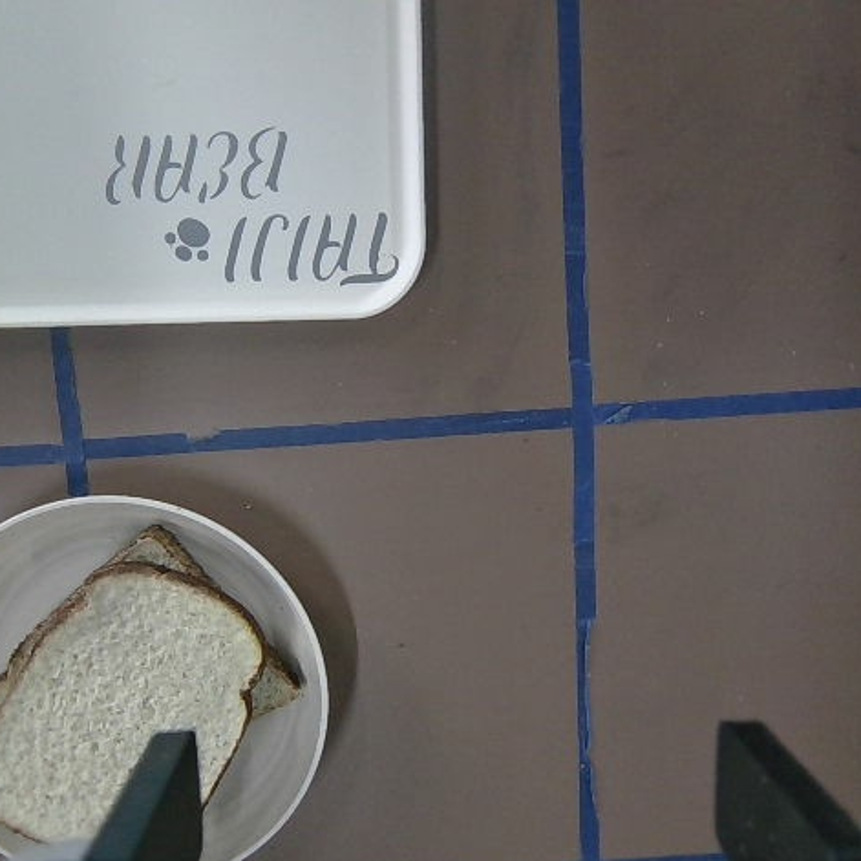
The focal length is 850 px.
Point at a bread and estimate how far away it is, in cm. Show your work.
Position in the image: (148, 649)
Opposite edges: (60, 838), (193, 577)
Span in pixels = sqrt((193 - 60)**2 + (838 - 577)**2) = 293 px
Physical span ~ 13.1 cm
Depth = focal length * physical span / span in pixels = 850 * 13.1 / 293 = 38.0 cm
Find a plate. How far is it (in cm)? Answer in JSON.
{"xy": [22, 567], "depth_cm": 40.7}
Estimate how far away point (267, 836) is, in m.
0.412
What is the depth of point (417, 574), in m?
0.418
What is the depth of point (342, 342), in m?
0.400
